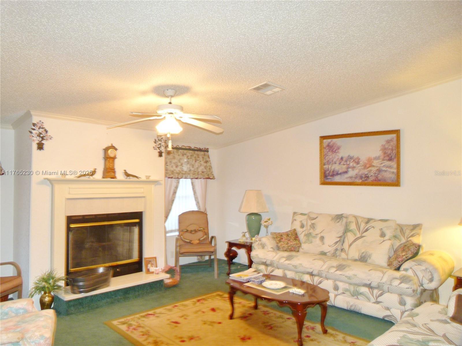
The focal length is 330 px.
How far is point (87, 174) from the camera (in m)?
4.11
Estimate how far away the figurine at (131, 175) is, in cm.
454.4
